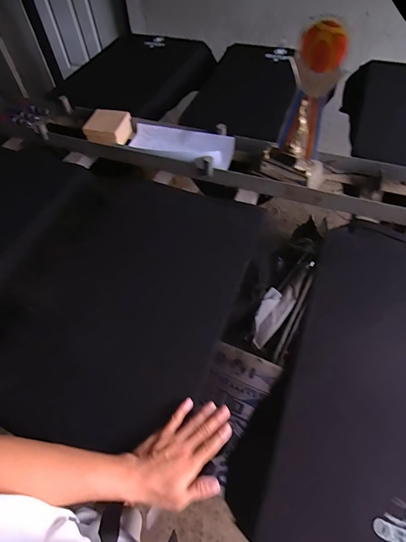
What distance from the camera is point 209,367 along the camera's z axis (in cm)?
110.8

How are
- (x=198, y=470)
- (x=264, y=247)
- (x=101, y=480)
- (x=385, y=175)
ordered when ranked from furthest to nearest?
(x=264, y=247)
(x=385, y=175)
(x=198, y=470)
(x=101, y=480)

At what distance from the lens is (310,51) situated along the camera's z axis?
0.671 metres

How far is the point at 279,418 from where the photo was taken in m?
0.544

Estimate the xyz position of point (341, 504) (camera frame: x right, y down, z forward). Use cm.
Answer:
(21.4, 36.1, 47.7)

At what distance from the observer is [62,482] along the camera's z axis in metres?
0.393

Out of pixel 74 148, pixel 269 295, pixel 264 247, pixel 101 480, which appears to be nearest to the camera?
pixel 101 480

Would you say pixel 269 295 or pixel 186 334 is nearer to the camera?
pixel 186 334

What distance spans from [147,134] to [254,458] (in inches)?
39.67

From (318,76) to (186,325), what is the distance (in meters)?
0.787

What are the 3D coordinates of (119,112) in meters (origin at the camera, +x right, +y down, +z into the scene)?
(-0.274, -0.518, 1.022)

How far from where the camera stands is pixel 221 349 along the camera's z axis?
1136 mm

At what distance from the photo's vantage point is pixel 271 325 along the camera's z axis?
4.349ft

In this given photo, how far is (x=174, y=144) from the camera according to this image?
3.468 ft

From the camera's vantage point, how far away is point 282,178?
856 mm

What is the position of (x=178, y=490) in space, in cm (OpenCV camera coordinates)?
(-3.5, 31.5, 44.2)

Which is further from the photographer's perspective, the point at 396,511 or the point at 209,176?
the point at 209,176

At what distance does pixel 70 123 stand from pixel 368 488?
128.6cm

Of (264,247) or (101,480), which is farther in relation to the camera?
(264,247)

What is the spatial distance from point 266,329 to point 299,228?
798 millimetres

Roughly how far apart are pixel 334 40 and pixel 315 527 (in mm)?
872

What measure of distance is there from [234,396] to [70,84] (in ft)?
5.553

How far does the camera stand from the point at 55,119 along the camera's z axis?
1162mm
